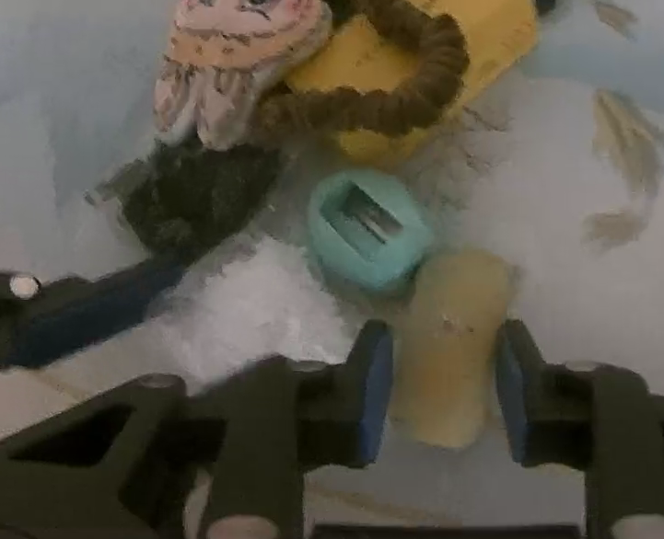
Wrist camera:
For the spot at (570, 495) and the spot at (137, 127), whose distance to the camera is larger? spot at (137, 127)
How far is the spot at (55, 327) from me, looking through this camera? (in centimeters) Just the number. 15.7
If I'm looking through this camera, how far away is the spot at (367, 77)? (in centimeters) Just the number. 18.3
Of the two, the spot at (67, 395) and the spot at (274, 133), which is closest to the camera? spot at (274, 133)
I'm checking: the spot at (209, 176) further than 8 cm from the camera? Reply YES or NO. YES.
